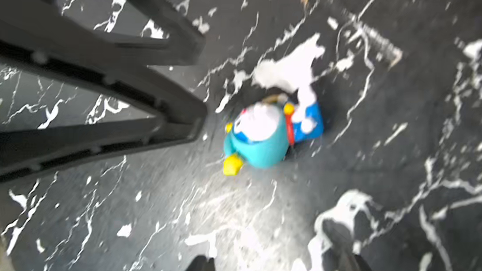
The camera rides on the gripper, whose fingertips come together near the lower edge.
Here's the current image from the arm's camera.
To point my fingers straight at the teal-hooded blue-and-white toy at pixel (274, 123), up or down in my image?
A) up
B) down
A
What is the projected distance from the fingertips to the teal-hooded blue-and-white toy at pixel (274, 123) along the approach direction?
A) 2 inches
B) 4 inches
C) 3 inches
A
